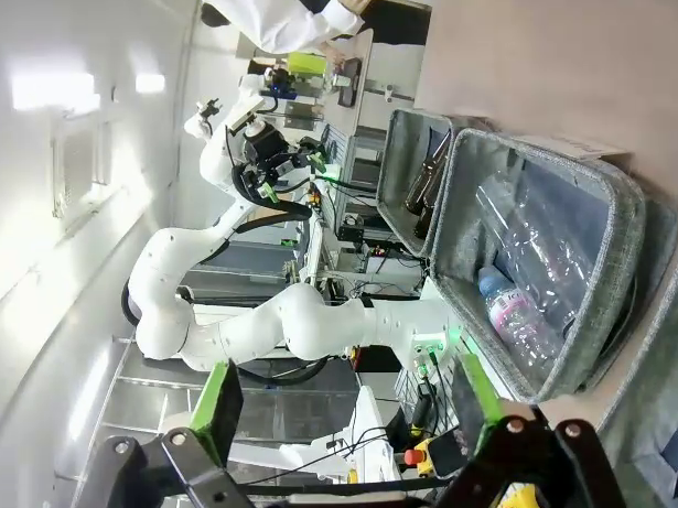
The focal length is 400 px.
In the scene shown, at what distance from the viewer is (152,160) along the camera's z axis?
4.069m

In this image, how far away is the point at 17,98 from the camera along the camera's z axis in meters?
1.584

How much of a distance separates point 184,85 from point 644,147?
5484 mm

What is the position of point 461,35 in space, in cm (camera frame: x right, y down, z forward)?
(23.8, -42.5, 67.2)

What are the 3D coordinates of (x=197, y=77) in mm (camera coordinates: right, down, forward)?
(-1880, -2369, 4757)

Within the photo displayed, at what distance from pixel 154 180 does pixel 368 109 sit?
9.742 ft

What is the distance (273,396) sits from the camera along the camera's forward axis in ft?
11.589

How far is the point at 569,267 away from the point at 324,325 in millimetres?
579

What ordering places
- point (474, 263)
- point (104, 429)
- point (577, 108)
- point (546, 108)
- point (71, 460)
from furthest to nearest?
point (104, 429), point (71, 460), point (474, 263), point (546, 108), point (577, 108)

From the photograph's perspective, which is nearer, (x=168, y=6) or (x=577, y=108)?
(x=577, y=108)

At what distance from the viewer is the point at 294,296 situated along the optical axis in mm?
886

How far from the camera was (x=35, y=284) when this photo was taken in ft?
6.650

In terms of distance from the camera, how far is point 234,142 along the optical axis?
70.3 centimetres

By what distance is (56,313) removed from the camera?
2283mm

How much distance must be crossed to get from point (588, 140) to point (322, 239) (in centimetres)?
197.4

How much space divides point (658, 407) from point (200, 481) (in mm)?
356

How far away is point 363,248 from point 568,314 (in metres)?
2.003

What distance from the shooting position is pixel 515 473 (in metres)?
0.083

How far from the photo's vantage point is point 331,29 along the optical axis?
2.946 feet

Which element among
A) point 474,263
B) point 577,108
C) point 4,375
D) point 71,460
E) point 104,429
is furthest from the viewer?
point 104,429

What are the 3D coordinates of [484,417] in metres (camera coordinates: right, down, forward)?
(0.042, 0.047, 0.103)

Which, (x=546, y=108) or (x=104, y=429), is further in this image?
(x=104, y=429)
